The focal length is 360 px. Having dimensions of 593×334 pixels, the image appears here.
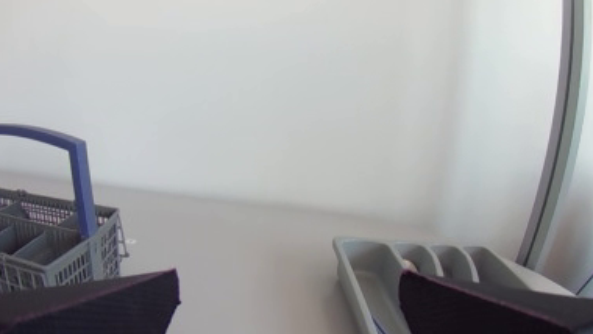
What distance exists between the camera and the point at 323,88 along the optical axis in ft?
2.527

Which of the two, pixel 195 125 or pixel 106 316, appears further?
pixel 195 125

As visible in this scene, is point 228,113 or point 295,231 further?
point 228,113

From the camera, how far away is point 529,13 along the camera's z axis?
0.732 metres

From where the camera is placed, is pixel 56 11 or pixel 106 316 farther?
pixel 56 11

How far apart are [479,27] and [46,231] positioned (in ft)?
3.059

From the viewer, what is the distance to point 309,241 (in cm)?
64.0

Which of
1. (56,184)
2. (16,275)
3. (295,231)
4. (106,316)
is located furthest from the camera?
(56,184)

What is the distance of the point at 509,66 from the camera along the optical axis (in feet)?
2.511

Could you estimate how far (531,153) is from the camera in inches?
32.16

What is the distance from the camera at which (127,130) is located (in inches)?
30.46

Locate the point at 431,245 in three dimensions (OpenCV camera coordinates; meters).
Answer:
(0.217, 0.124, 0.531)

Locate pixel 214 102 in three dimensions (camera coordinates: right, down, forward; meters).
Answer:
(-0.182, -0.146, 0.770)

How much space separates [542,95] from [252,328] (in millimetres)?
911

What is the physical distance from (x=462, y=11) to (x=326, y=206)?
585mm

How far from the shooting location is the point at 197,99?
766 millimetres

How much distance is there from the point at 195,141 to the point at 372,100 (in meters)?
0.409

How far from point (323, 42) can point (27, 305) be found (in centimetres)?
77.1

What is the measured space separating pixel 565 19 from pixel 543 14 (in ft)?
0.848

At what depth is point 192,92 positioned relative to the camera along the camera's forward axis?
763mm

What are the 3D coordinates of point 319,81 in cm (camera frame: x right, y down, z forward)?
(5.0, -18.8, 76.7)

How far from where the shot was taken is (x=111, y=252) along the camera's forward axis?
33.1 centimetres

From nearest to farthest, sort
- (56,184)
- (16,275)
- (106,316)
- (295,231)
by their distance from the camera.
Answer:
1. (106,316)
2. (16,275)
3. (295,231)
4. (56,184)
